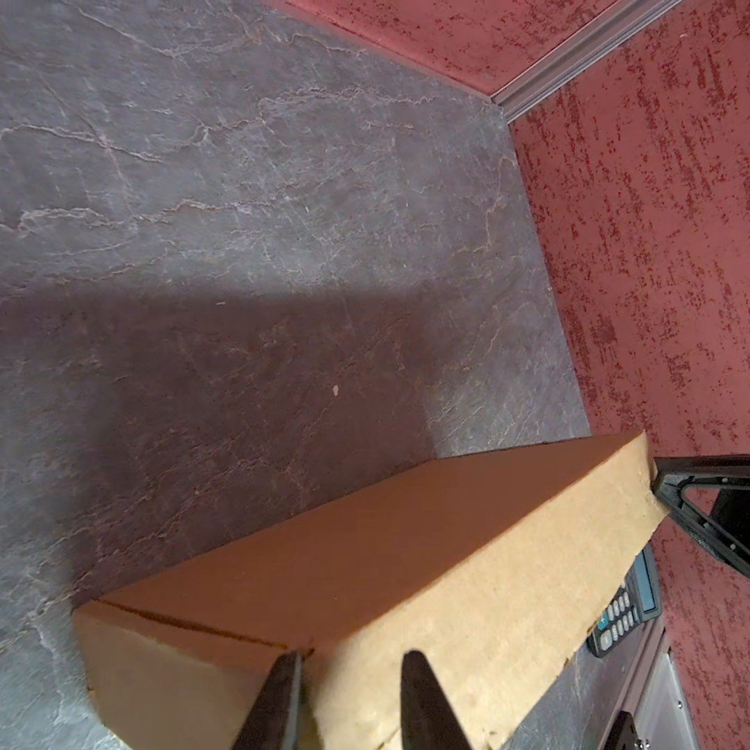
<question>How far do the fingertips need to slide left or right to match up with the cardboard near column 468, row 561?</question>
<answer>0.036 metres to the right.</answer>
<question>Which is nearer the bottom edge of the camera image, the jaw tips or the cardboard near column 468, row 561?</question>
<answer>The jaw tips.</answer>
